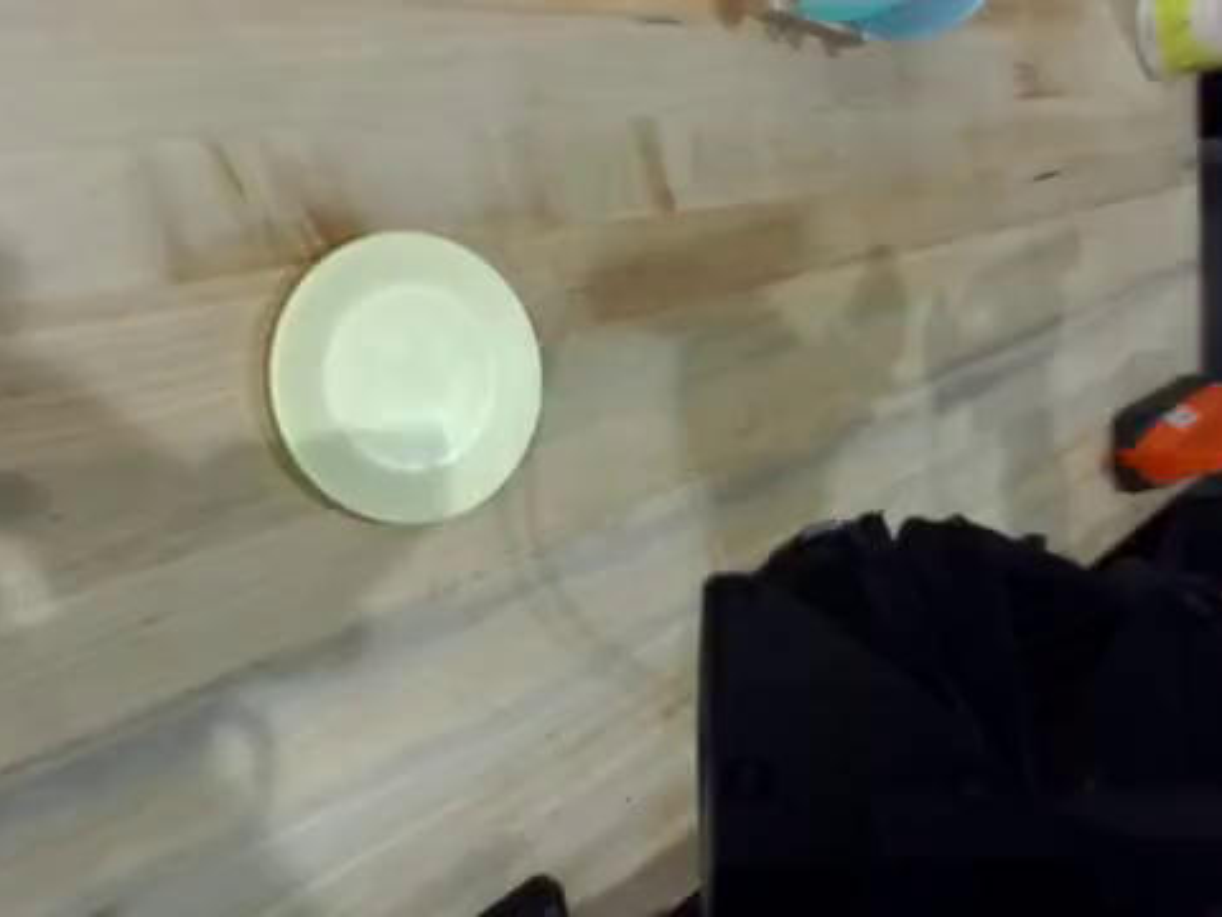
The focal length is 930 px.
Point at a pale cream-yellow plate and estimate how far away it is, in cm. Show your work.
Pixel: (406, 378)
Edge pixels: (403, 233), (403, 523)
Span in the image = 523 - 233 = 290 px
Physical span: about 11.5 cm
Depth = focal length * physical span / span in the image = 930 * 11.5 / 290 = 36.9 cm
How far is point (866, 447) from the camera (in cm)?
59.1
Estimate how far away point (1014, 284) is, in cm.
70.8
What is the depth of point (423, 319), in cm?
37.3
